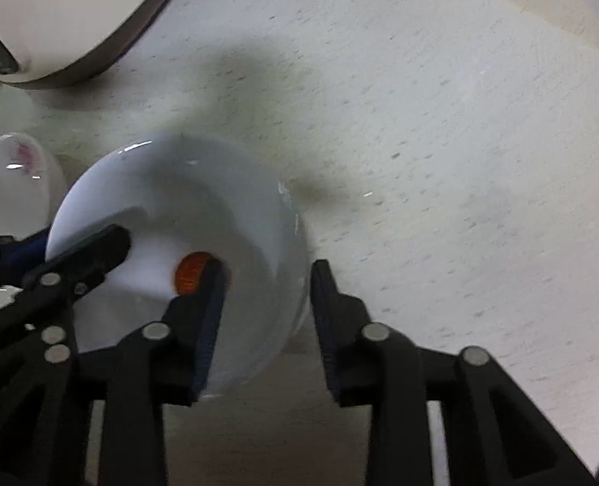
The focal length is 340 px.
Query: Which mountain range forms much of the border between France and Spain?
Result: The Pyrenees
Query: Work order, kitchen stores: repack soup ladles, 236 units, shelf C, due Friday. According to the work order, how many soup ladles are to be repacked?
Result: 236 units
Query: How far apart are the spot at pixel (168, 275) and the spot at pixel (145, 216) in real space, point to point?
Result: 33 millimeters
Query: Estimate how far from the lens the spot at pixel (433, 52) is.
Result: 223 millimeters
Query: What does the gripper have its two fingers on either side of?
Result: The rim of a white bowl
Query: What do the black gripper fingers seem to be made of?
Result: Plastic
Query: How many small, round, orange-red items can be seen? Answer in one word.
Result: One
Query: I'm wondering how far the spot at pixel (433, 52) is from the floral plate at (7, 183).
Result: 370 millimeters
